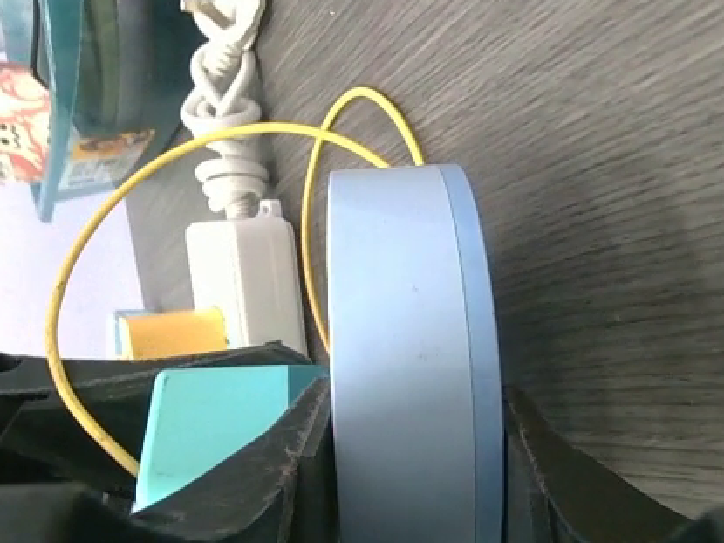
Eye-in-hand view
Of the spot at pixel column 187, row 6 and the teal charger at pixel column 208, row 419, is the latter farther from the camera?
no

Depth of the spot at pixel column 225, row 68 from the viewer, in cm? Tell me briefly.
From the lens, the spot at pixel column 225, row 68 is about 33.5 cm away.

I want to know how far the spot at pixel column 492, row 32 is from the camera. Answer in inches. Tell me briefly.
The spot at pixel column 492, row 32 is at a depth of 7.1 in.

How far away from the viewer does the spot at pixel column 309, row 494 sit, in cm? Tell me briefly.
Measured from the camera, the spot at pixel column 309, row 494 is 9.6 cm away.

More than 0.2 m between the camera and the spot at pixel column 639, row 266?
no

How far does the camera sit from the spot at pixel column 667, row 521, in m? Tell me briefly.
The spot at pixel column 667, row 521 is at a depth of 0.072 m.

